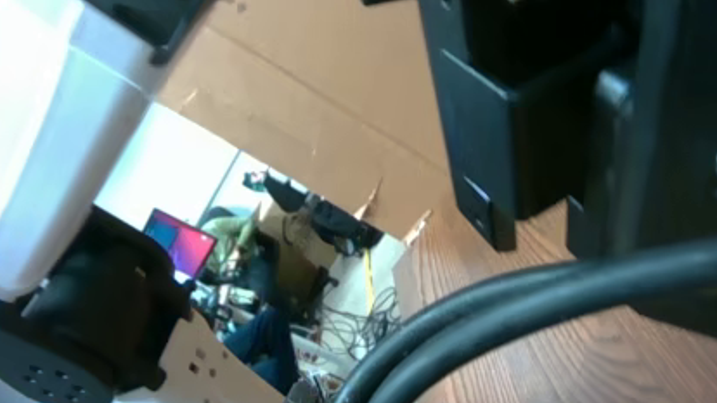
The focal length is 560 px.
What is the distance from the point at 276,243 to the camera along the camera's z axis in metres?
3.60

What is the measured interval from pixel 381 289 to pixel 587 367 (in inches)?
114.35

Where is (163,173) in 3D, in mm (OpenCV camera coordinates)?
(-1327, -189, 3835)

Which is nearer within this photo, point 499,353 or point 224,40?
point 499,353

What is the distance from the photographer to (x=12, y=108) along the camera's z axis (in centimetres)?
20.1

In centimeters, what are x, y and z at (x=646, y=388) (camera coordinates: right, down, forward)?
(21.8, 14.2, 42.2)

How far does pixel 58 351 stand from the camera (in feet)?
0.90

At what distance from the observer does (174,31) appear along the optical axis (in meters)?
0.17

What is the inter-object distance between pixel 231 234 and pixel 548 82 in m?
3.58

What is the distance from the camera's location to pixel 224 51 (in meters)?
0.85

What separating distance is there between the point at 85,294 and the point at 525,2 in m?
0.29

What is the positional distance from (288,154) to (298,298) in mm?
2749

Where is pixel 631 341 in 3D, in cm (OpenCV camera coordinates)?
(22.3, 11.5, 45.7)

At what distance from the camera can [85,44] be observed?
0.568ft

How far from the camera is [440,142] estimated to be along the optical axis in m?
0.93

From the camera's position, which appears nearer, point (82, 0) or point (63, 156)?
point (82, 0)

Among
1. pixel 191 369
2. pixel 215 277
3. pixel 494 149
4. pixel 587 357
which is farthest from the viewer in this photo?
pixel 215 277

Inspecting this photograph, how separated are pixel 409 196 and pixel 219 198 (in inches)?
121.76

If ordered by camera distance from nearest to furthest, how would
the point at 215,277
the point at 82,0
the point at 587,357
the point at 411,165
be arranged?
the point at 82,0, the point at 587,357, the point at 411,165, the point at 215,277

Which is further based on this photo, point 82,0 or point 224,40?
point 224,40

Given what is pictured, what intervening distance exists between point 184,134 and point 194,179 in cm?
31.5

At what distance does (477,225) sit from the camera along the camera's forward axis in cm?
10.2

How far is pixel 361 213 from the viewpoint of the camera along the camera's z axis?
96.6 cm
